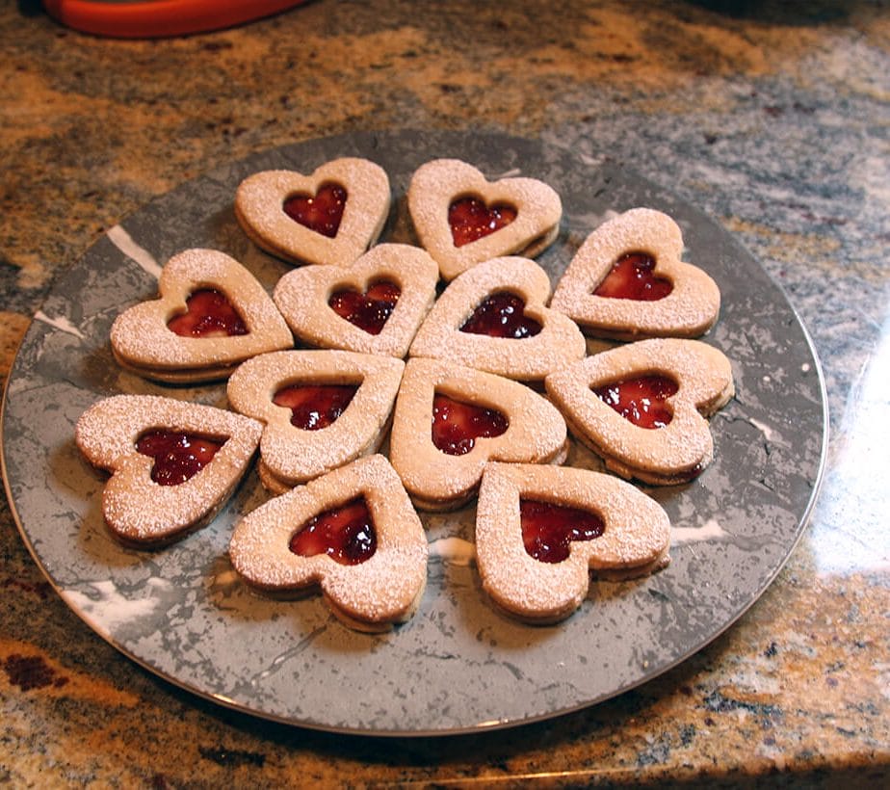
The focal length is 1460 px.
Jaw opening for the heart-shaped linzer cookie at 341,544? -> 66 mm
length the jam visible through heart cutout at 177,454 please -> 29 mm
What depth would a depth sensor at the camera report for the jam visible through heart cutout at 177,454? -> 527 mm
